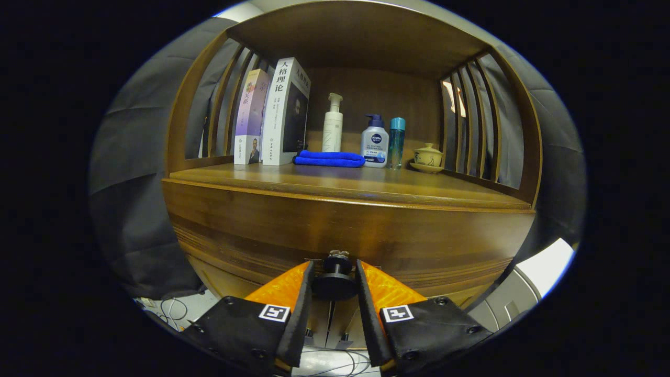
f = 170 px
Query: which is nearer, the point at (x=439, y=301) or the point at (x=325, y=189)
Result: The point at (x=439, y=301).
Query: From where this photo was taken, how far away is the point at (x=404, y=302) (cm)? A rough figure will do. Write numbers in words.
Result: Seven centimetres.
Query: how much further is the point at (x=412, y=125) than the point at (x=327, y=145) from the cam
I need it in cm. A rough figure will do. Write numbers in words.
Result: Seven centimetres.
